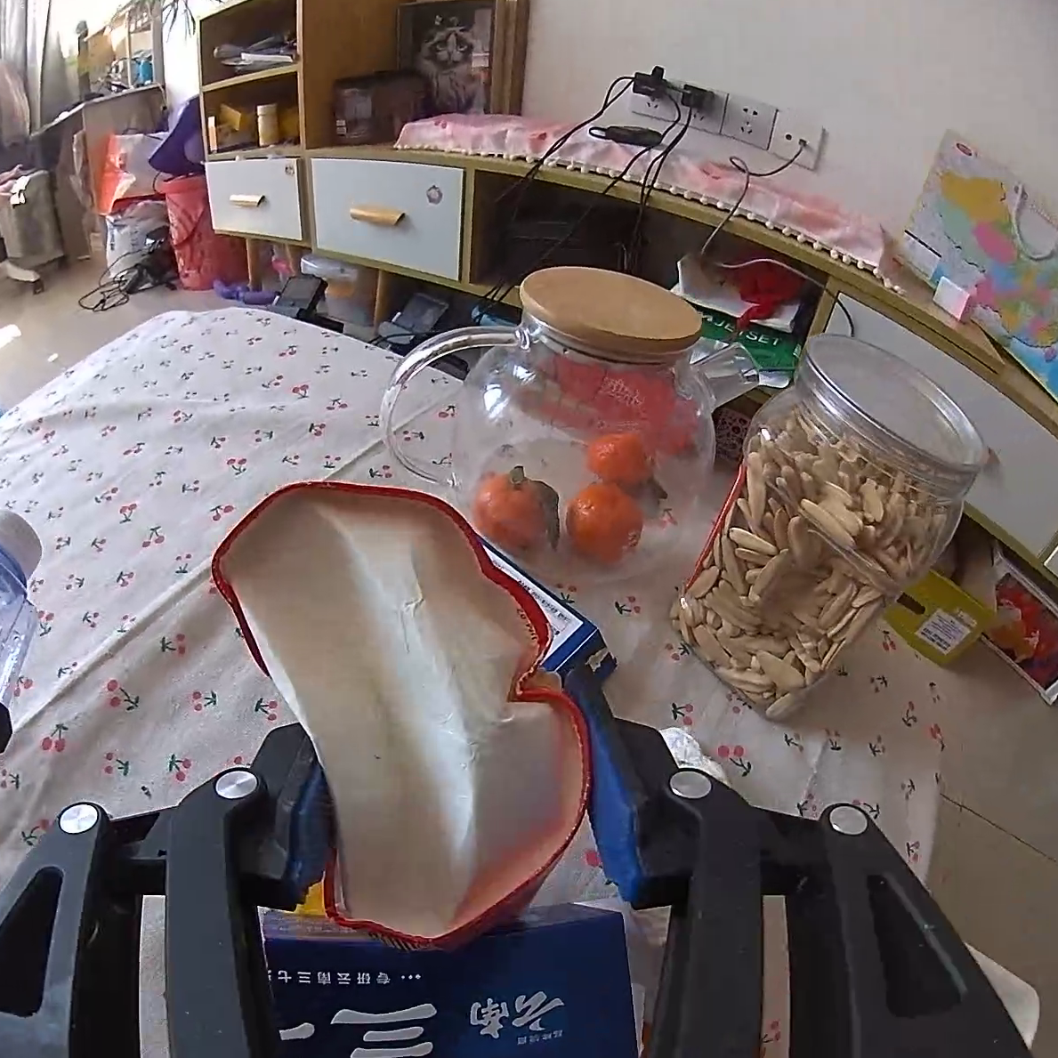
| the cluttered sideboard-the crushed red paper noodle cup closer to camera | the crushed red paper noodle cup |
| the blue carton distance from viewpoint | 104 millimeters |
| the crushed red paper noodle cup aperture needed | 47 millimeters |
